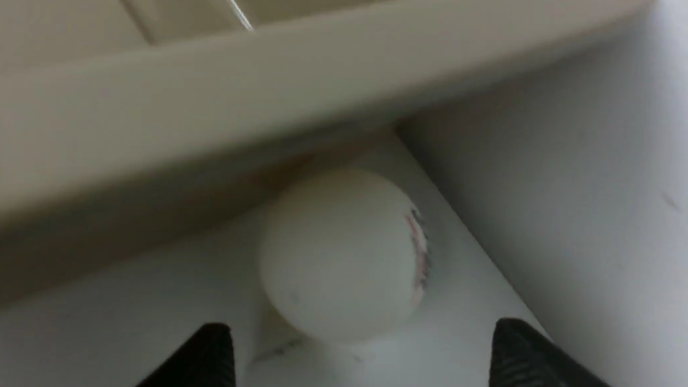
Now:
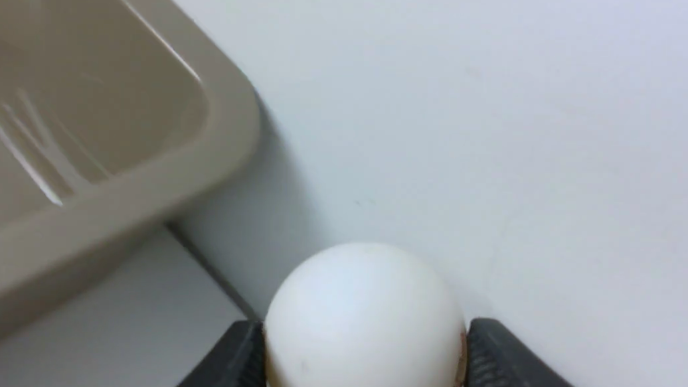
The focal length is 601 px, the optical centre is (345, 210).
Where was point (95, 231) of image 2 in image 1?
[511, 39]
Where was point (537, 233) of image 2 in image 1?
out of view
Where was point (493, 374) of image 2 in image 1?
on the gripper
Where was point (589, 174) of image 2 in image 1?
out of view
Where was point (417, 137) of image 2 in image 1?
out of view
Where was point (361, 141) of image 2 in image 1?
out of view
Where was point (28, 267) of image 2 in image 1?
[442, 64]
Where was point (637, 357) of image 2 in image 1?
out of view
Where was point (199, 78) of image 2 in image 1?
out of view
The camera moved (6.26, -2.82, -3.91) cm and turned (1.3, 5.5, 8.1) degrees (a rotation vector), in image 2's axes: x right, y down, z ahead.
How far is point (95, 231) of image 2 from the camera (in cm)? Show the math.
Same point in image 1: (511, 39)
Lens distortion: small
Corrected for the turn = (511, 39) rotated by (-1.3, -5.5, -8.1) degrees = (426, 40)
Shift in x = 426 - 95 = 331 px
Pixels from centre = 426 - 345 = 81 px
Depth = (focal length · move right - pixels from centre · move ahead) / shift = (601 · 6.26 - 81 · (-3.91)) / 331 = (3762.26 - (-316.71)) / 331 = 4078.97 / 331 = 12.3 cm
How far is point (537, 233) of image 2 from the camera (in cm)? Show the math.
Same point in image 1: out of view, so can't triangulate
Depth by eye ≈ 13.1 cm
